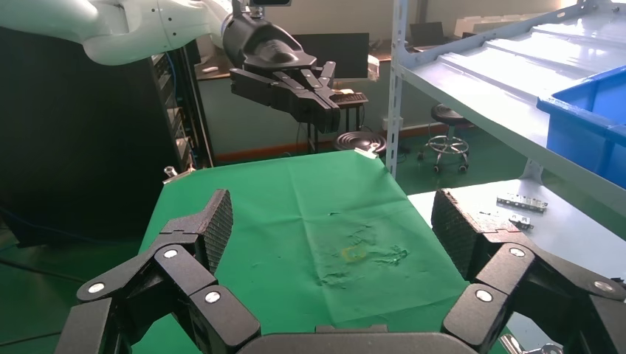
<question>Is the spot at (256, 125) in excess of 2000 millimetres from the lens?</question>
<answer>Yes.</answer>
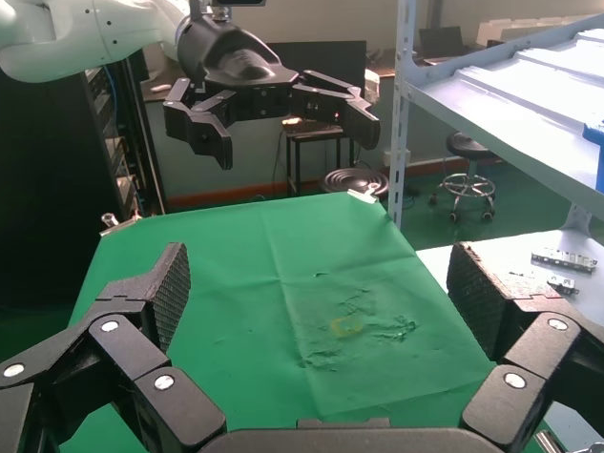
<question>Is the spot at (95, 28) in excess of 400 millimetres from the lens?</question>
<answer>Yes.</answer>
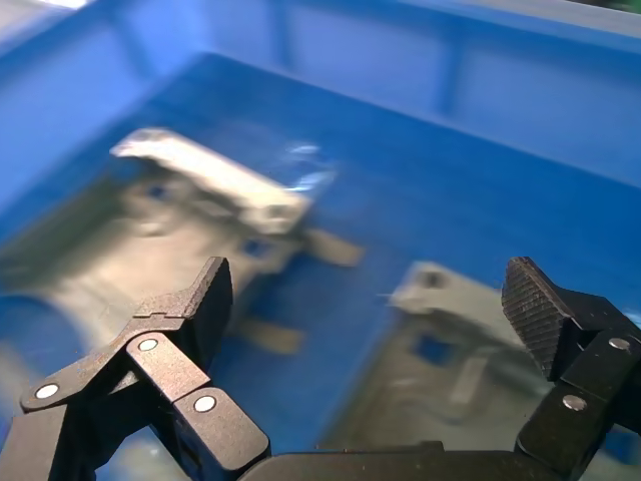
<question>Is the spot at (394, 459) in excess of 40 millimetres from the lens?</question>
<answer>Yes.</answer>
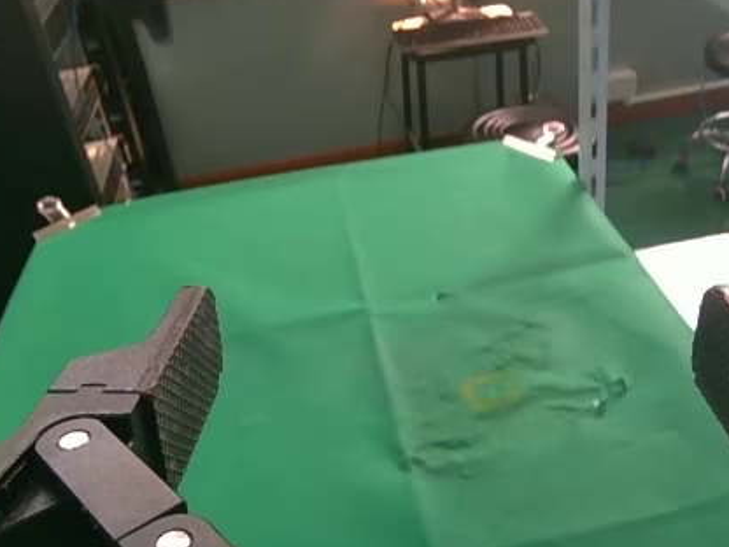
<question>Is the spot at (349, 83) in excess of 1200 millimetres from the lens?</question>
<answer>Yes.</answer>
